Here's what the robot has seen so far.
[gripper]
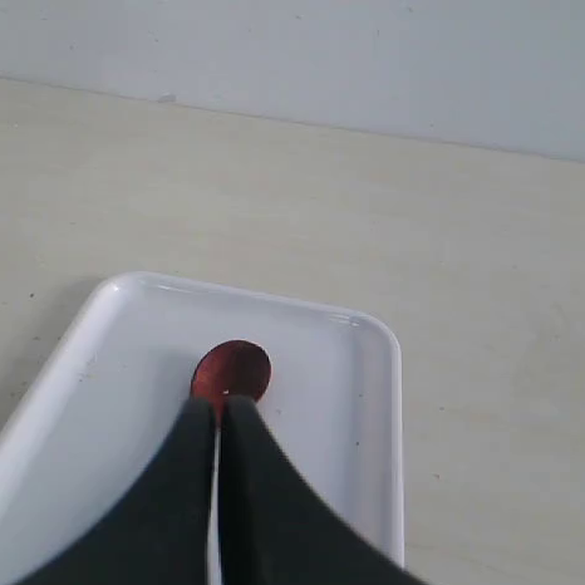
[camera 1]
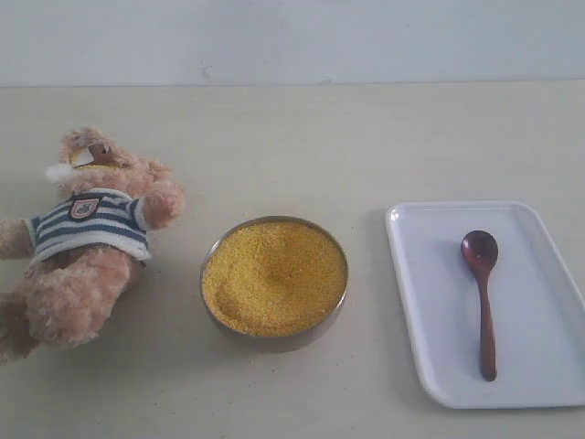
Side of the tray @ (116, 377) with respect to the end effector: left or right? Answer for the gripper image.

left

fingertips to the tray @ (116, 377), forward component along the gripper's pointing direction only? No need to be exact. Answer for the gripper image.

9 inches

